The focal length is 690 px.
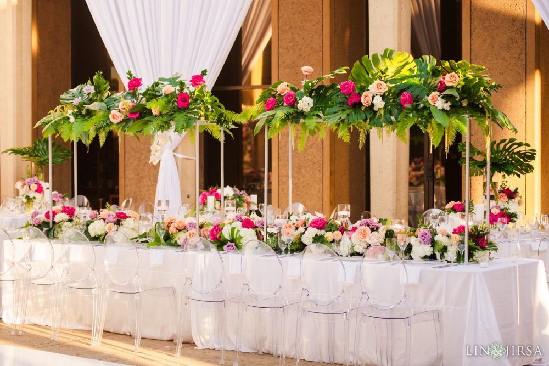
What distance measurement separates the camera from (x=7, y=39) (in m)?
10.6

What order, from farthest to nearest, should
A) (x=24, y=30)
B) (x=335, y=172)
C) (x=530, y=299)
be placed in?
(x=24, y=30) > (x=335, y=172) > (x=530, y=299)

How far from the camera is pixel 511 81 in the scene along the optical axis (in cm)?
819

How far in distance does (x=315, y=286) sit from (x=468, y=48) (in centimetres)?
487

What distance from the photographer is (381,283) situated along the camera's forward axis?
14.2 ft

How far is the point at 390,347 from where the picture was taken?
416 centimetres

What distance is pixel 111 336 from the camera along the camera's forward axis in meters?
5.34

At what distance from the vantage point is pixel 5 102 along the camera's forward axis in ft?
34.7

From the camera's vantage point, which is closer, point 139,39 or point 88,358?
point 88,358

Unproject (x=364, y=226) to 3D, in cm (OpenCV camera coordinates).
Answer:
(63, 30, 478)

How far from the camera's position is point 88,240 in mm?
5227

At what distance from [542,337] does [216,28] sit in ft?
18.4

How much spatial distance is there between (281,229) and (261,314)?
2.06 feet

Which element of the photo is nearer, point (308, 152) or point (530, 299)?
point (530, 299)

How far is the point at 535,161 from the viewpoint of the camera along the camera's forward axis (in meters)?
8.22

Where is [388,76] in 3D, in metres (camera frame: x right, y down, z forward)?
(0.79, -0.73, 4.75)

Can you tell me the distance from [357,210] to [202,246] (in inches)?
196

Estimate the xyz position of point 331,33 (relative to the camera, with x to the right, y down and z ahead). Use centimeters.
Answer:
(73, -191, 877)

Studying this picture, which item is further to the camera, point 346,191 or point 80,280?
point 346,191

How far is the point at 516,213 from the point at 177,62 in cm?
456

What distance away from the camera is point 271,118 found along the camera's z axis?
5.15 m

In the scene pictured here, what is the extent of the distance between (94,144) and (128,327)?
7151 millimetres

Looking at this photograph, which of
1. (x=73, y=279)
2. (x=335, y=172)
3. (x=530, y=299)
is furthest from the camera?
(x=335, y=172)
